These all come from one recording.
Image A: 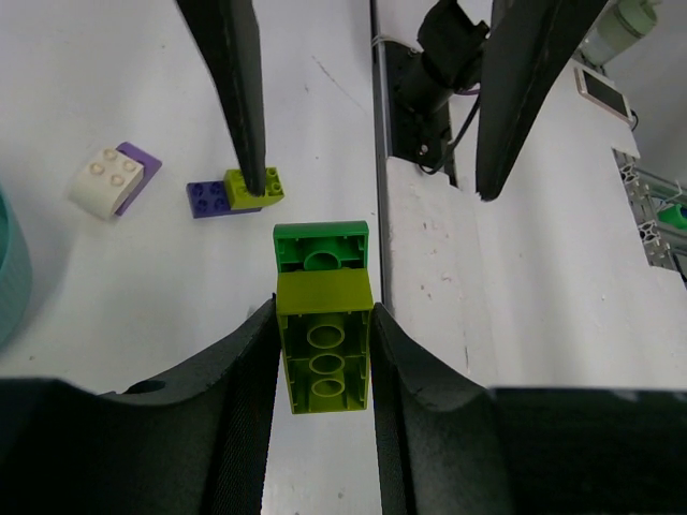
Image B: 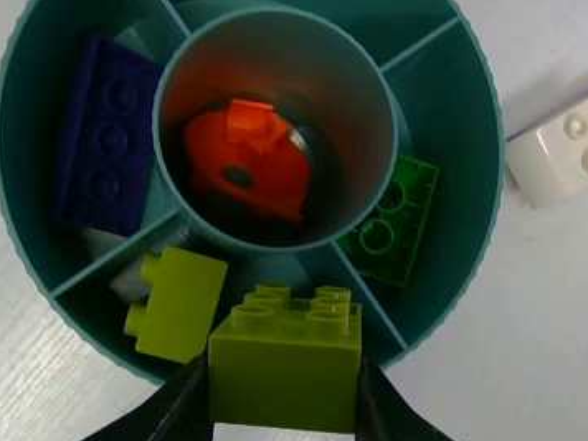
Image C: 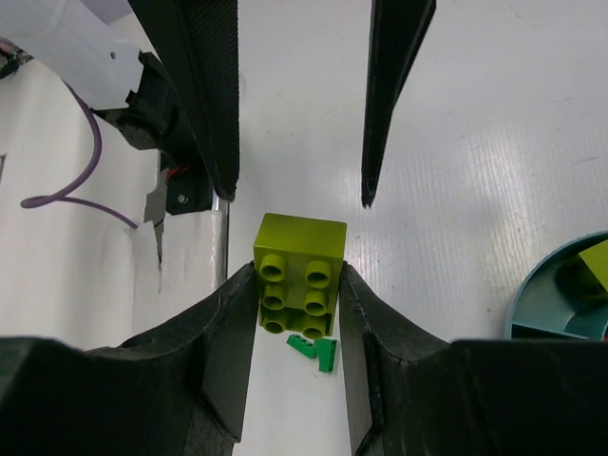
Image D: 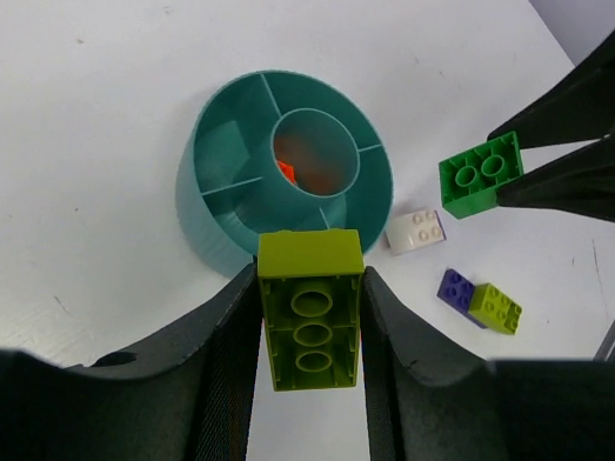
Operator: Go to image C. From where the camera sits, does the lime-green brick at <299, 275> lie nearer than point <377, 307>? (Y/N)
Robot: N
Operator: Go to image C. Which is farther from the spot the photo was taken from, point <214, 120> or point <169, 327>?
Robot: Point <214, 120>, it's more distant.
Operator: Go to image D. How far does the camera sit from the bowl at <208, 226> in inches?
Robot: The camera is 11.3 inches from the bowl at <208, 226>.
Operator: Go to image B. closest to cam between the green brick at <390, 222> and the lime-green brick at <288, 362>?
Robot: The lime-green brick is in front.
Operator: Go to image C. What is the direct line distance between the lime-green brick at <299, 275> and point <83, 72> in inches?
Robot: They're about 12.8 inches apart.
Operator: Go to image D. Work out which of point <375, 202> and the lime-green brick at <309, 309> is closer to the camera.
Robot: The lime-green brick at <309, 309> is nearer the lens.
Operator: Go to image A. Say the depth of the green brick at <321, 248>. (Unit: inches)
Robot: About 5.6 inches.
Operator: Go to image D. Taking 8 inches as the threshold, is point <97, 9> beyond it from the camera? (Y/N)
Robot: Y
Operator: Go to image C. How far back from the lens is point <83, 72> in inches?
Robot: Close to 13.2 inches.
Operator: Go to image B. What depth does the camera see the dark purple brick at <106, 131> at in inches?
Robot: I'd estimate 9.0 inches.
